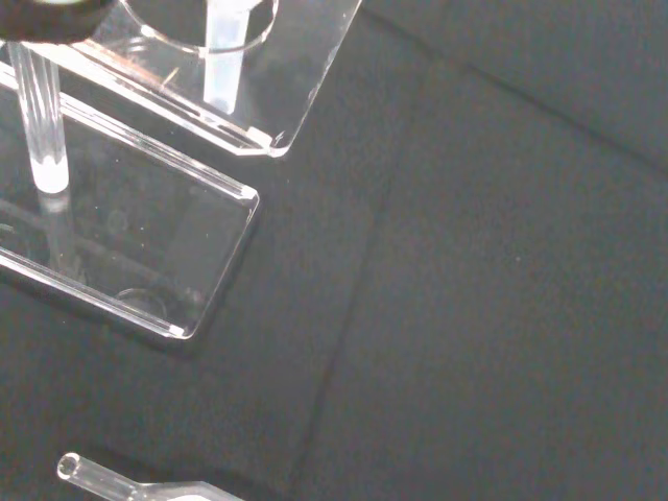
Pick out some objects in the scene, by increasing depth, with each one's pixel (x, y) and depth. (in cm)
1. clear plastic tray: [246, 82]; 17.8 cm
2. clear plastic tray: [144, 233]; 34.4 cm

